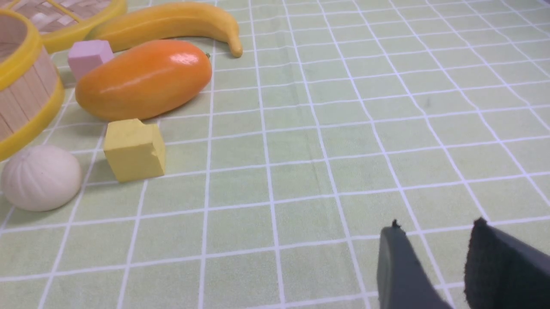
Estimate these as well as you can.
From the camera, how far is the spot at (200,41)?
48.1 centimetres
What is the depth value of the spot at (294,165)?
31.6 centimetres
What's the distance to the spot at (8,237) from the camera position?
27.5 centimetres
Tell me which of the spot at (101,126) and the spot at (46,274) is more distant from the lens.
the spot at (101,126)
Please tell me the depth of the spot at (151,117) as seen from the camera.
37.1 centimetres
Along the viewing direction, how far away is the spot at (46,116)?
36.9 centimetres
